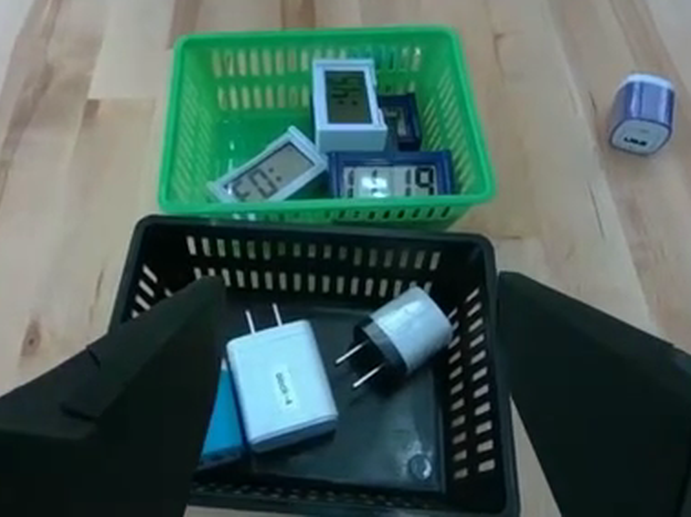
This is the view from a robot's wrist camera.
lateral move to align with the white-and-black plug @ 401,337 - 0.028m to the right
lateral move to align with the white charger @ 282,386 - 0.022m to the left
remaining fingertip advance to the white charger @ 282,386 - 0.105m
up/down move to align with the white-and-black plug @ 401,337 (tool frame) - 0.089m down
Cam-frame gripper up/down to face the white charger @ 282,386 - Down
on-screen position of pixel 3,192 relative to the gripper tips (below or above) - Above
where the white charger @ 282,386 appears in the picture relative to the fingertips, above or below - Below
